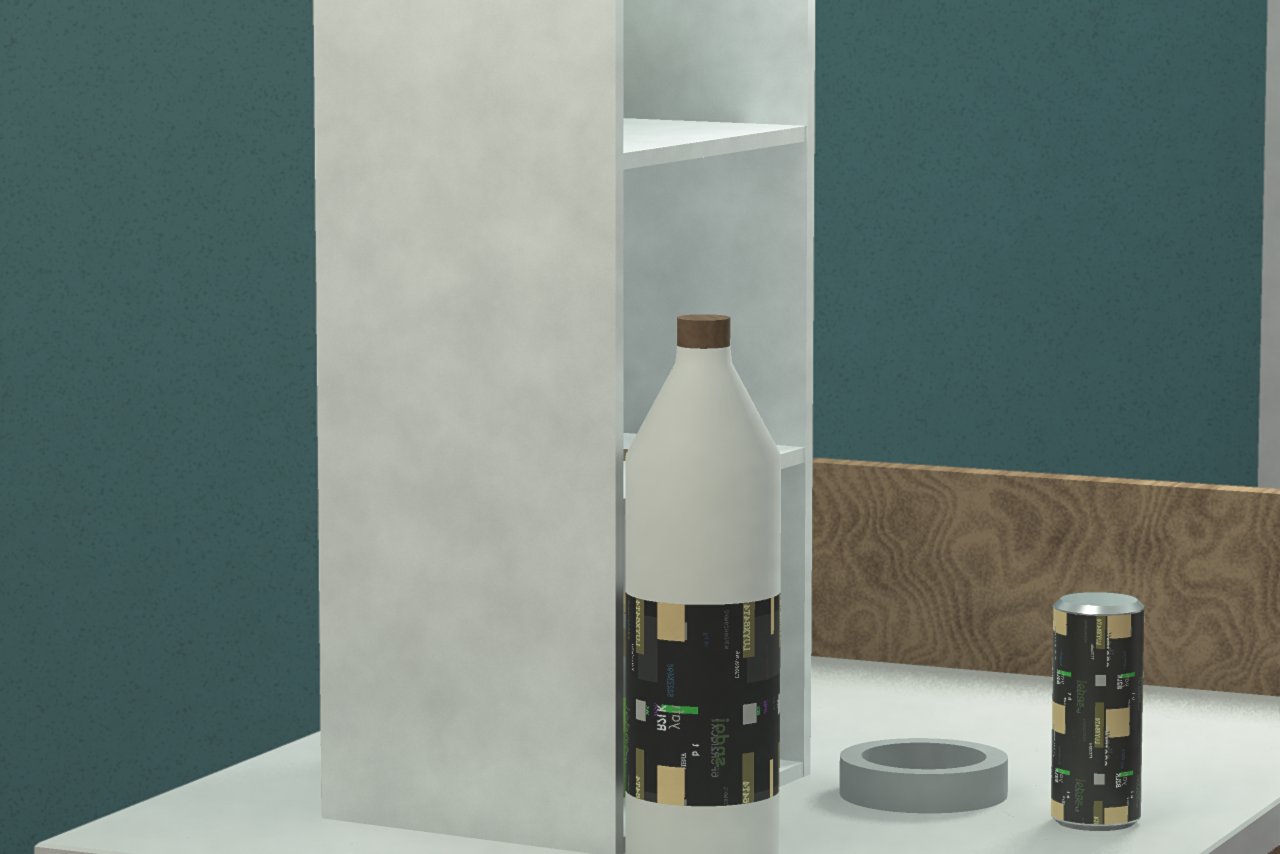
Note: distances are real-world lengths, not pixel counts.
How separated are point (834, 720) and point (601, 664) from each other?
0.418 metres

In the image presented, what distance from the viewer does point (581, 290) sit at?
8.387 feet

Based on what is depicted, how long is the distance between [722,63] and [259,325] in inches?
107.27

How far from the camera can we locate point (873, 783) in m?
2.710

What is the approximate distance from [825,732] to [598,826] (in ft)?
1.198

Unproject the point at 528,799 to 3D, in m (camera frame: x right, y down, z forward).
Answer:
(-0.064, 0.215, 2.616)

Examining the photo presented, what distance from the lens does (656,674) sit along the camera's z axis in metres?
2.539

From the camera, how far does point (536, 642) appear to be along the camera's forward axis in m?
2.600

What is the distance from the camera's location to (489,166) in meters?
2.575

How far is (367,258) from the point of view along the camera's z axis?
262.3 centimetres

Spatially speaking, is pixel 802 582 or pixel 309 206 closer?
pixel 802 582

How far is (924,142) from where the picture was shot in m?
5.620

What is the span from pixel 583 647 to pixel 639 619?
0.178 feet

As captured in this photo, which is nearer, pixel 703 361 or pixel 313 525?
pixel 703 361

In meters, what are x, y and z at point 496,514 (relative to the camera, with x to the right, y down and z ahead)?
(-0.082, 0.050, 2.602)

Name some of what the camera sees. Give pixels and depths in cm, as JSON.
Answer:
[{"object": "bottle", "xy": [702, 611], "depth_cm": 252.5}]

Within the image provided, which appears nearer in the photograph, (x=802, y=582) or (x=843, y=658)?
(x=802, y=582)

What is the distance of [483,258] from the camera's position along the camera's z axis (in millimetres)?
2585
